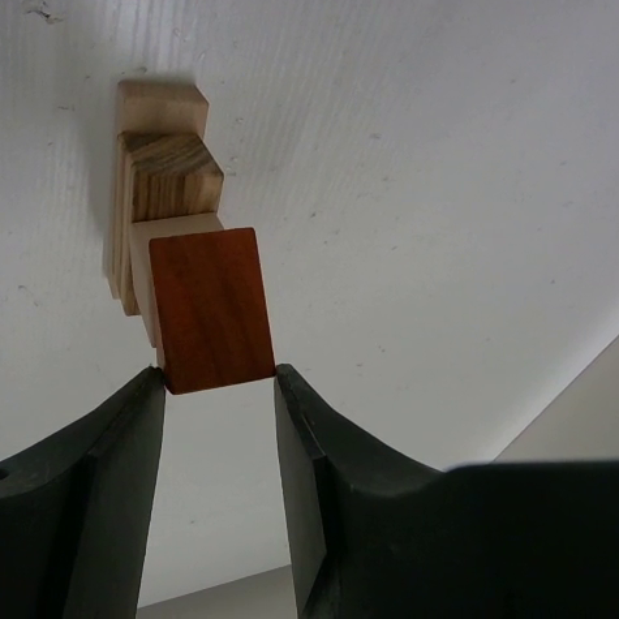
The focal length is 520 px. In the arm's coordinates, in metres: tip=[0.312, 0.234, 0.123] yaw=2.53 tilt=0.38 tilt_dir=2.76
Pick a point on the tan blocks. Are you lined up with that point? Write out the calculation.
Tan blocks: pixel (167, 163)
Going straight down, the gripper lands at: (138, 202)
Offset right in the image ~ 0.006 m
Offset up in the image ~ 0.036 m
Image right, in the arm's axes = (cos(yaw), sin(yaw)) = (cos(2.53), sin(2.53)) = (-0.819, 0.574)
Image up, in the arm's axes = (-sin(yaw), cos(yaw)) = (-0.574, -0.819)
Move = offset right * image right + offset up * image up = 0.006 * (-0.819, 0.574) + 0.036 * (-0.574, -0.819) = (-0.026, -0.026) m
Target = tip + move = (0.312, 0.234) + (-0.026, -0.026) = (0.286, 0.208) m
Length of the move = sqrt((-0.026)**2 + (-0.026)**2) = 0.037 m
Lined up (within 0.02 m)? 0.037 >= 0.02, so no
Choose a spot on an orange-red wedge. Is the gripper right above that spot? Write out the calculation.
Orange-red wedge: pixel (209, 306)
Going straight down, the gripper lands at: (138, 202)
Offset right in the image ~ 0.000 m
Offset up in the image ~ 0.023 m (measured parallel to the ground, though from here the point appears below the landing spot)
Image right, in the arm's axes = (cos(yaw), sin(yaw)) = (cos(2.53), sin(2.53)) = (-0.819, 0.574)
Image up, in the arm's axes = (-sin(yaw), cos(yaw)) = (-0.574, -0.819)
Move = offset right * image right + offset up * image up = 0.000 * (-0.819, 0.574) + 0.023 * (-0.574, -0.819) = (-0.013, -0.019) m
Target = tip + move = (0.312, 0.234) + (-0.013, -0.019) = (0.299, 0.215) m
Length of the move = sqrt((-0.013)**2 + (-0.019)**2) = 0.023 m
Lined up (within 0.02 m)? 0.023 >= 0.02, so no
